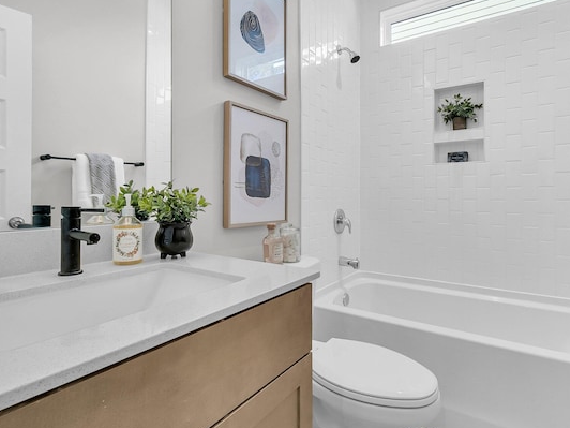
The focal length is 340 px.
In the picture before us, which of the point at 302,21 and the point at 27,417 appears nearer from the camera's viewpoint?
the point at 27,417

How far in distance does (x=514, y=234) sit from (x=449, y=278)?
494mm

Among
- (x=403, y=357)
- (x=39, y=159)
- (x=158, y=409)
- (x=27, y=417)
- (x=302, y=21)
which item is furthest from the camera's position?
(x=302, y=21)

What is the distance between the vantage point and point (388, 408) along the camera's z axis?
1.09 metres

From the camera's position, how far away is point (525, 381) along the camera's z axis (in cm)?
135

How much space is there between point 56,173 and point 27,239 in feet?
0.60

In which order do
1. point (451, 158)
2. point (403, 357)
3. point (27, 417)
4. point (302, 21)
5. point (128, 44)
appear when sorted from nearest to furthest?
point (27, 417)
point (128, 44)
point (403, 357)
point (302, 21)
point (451, 158)

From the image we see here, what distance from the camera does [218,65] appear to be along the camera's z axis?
1.42 meters

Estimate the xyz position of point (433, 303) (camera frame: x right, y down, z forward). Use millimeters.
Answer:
(1003, 600, 2249)

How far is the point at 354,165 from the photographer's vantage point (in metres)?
2.55

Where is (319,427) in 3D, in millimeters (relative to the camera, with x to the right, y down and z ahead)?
(140, 852, 1339)

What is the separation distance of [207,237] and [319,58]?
1.40 m

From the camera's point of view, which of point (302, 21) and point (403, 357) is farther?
point (302, 21)

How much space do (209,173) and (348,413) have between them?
3.37 feet

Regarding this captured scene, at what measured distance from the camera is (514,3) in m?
2.15

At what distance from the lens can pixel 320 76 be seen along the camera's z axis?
2.12 m

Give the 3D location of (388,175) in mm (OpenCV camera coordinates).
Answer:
(778, -290, 2519)

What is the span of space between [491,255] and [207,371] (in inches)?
86.1

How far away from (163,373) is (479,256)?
7.42 ft

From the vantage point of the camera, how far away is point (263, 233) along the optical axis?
5.53 ft

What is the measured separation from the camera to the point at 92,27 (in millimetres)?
999

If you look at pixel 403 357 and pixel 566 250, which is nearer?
pixel 403 357

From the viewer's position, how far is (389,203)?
2.53m
